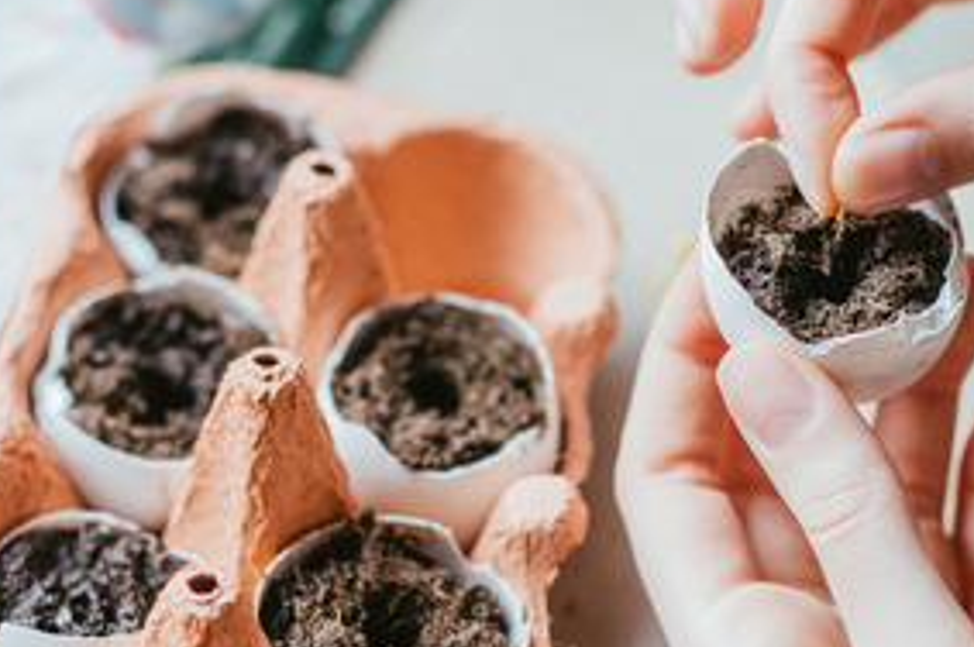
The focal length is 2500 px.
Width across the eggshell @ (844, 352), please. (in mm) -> 44 mm, roughly.
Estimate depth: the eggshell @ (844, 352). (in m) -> It's roughly 0.39 m from the lens.
